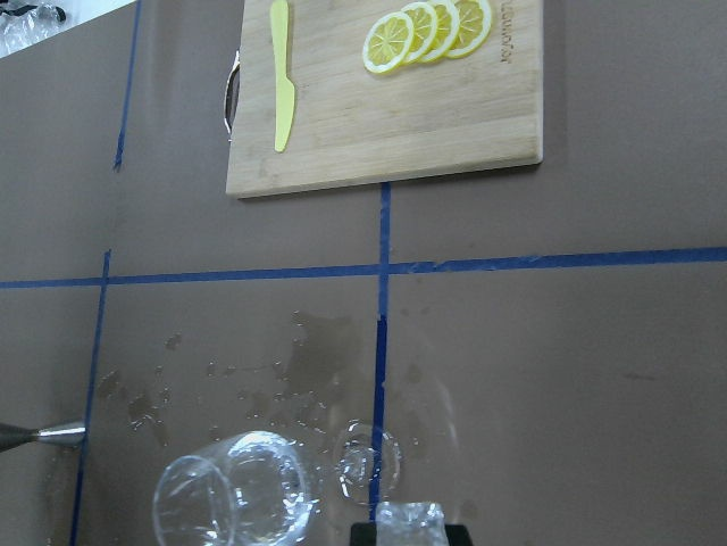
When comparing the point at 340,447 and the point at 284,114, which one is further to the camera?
the point at 284,114

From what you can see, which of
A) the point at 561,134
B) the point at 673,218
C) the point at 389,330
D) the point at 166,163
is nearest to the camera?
the point at 673,218

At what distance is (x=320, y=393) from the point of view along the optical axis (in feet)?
1.610

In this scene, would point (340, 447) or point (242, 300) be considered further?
point (242, 300)

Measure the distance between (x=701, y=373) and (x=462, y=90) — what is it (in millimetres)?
284

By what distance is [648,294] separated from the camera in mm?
375

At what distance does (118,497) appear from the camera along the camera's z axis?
0.596m

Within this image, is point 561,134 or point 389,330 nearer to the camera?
point 561,134

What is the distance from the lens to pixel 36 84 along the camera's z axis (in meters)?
0.839

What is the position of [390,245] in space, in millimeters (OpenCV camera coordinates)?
(23, -24, 482)

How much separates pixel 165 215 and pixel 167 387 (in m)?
0.204

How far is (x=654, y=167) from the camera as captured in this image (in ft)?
1.268

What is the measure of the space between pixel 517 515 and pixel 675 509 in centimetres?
10.6

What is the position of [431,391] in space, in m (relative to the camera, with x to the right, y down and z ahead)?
(0.056, 0.101, 0.441)

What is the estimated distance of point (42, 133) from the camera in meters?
0.805

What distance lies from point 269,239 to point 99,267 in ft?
0.918

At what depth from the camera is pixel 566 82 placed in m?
0.429

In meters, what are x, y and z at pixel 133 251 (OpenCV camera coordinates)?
(-0.289, -0.024, 0.655)

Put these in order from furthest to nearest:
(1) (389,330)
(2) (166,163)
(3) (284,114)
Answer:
(2) (166,163)
(3) (284,114)
(1) (389,330)

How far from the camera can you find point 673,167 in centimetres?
38.1

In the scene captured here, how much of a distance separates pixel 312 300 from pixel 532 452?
0.779 ft

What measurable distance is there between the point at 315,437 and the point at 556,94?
1.197 ft

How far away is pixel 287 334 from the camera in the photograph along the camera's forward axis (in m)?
0.520
